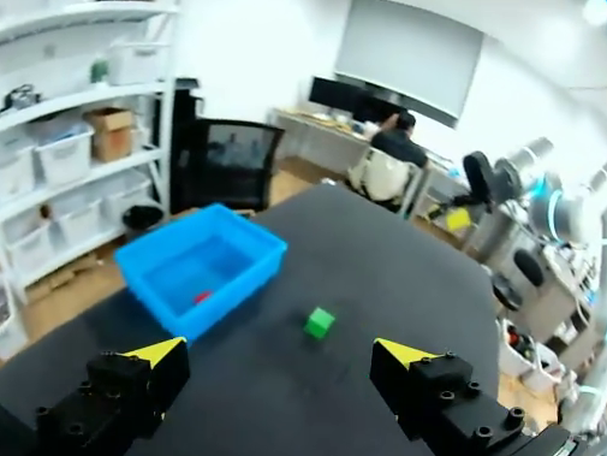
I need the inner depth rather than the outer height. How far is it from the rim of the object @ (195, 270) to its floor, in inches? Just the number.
2.7
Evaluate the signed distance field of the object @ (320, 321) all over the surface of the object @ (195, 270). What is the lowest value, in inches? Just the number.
3.5
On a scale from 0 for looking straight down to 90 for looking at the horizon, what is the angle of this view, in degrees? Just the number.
59
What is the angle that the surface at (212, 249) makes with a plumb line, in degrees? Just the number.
87
